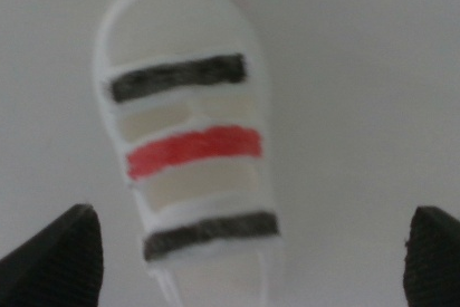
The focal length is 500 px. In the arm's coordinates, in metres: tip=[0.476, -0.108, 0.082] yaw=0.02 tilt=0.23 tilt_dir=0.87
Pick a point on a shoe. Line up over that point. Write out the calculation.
Shoe: at (187, 162)
Where the gripper would land: (231, 199)
Error right in the picture ≈ -0.013 m
Error up in the picture ≈ 0.011 m
Picture right, in the arm's axes = (cos(yaw), sin(yaw)) = (cos(0.02), sin(0.02)) = (1.000, 0.020)
Picture up, in the arm's axes = (-sin(yaw), cos(yaw)) = (-0.020, 1.000)
Move = error right × picture right + error up × picture up = -0.013 × (1.000, 0.020) + 0.011 × (-0.020, 1.000) = (-0.013, 0.011) m
New position = tip + move = (0.476, -0.108) + (-0.013, 0.011) = (0.463, -0.097) m
Distance to move = √((-0.013)² + 0.011²) = 0.017 m
Lined up before moving (within 0.02 m)? 0.017 < 0.02, so yes
